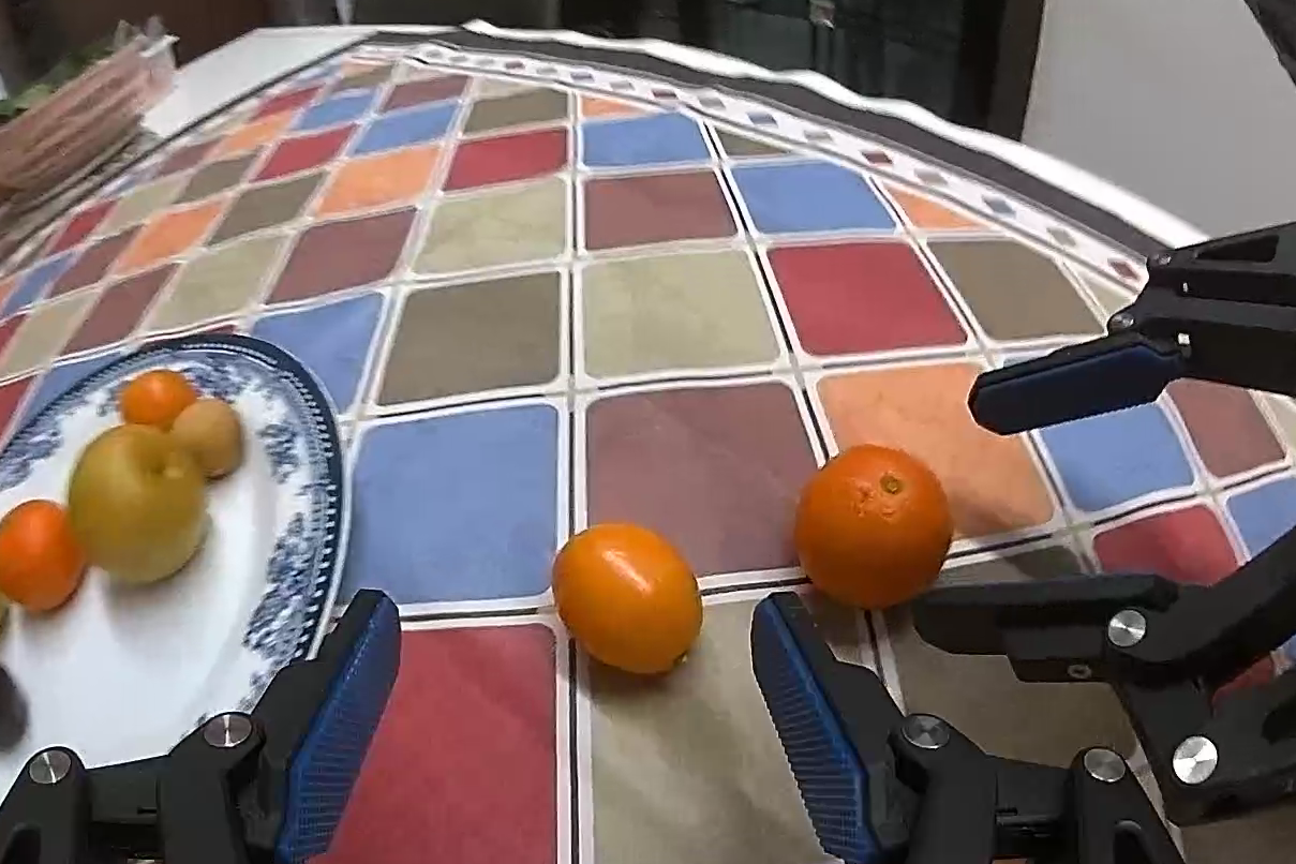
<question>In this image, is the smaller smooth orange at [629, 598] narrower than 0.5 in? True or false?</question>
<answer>False.</answer>
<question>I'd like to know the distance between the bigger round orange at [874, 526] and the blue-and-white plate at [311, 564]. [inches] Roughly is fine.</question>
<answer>6 in.</answer>
